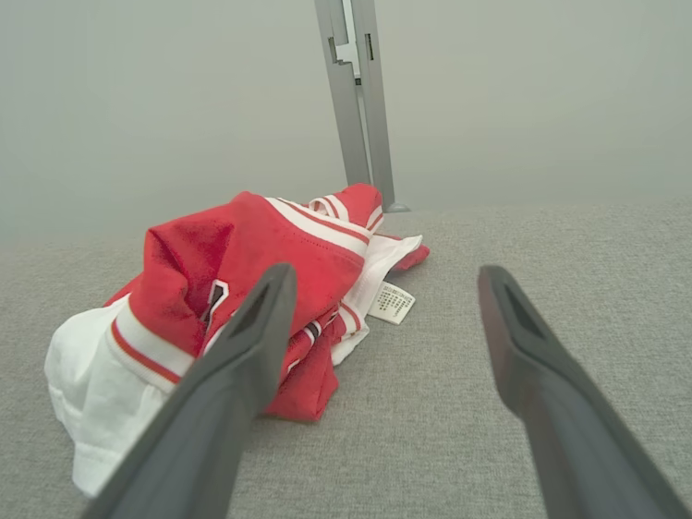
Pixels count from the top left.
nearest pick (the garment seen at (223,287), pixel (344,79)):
the garment seen at (223,287)
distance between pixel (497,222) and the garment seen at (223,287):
26.7 cm
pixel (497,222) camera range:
39.1 cm
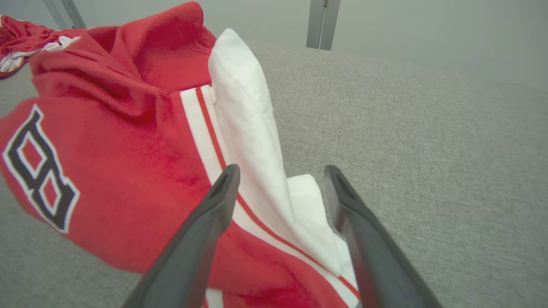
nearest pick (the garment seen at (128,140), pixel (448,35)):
the garment seen at (128,140)
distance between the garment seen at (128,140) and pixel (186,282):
9.8 cm
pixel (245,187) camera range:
12.7 cm
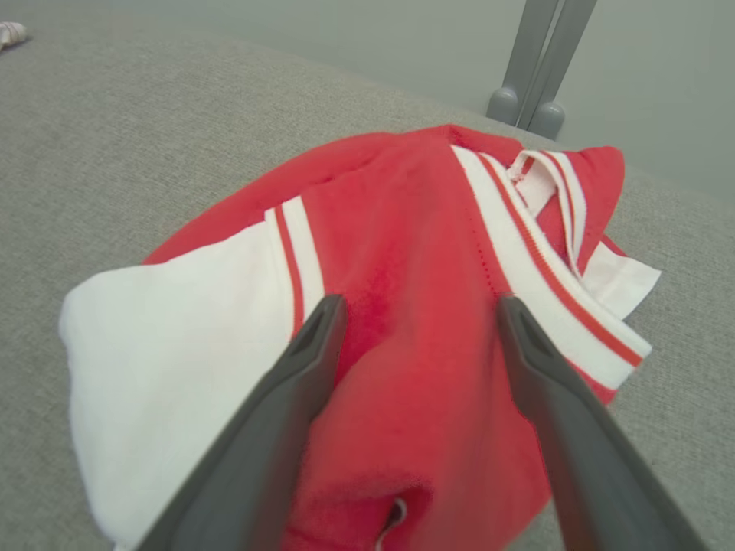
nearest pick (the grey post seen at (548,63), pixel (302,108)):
pixel (302,108)
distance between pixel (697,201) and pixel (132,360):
32.3 cm
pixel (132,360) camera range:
11.7 cm
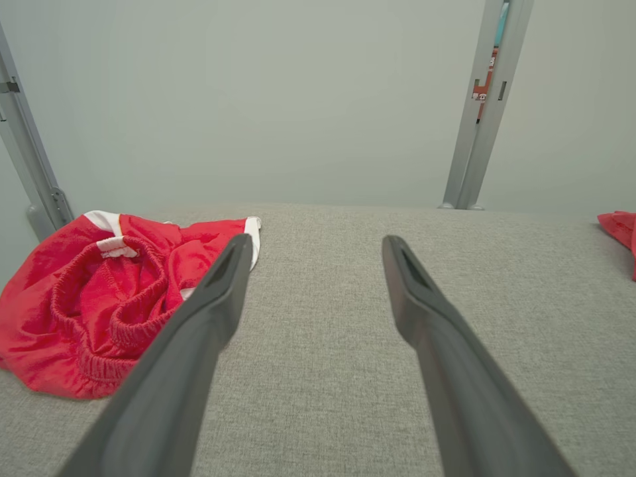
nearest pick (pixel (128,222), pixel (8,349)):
pixel (8,349)
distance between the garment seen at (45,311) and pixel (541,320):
37.8 cm
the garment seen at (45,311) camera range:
22.8 cm
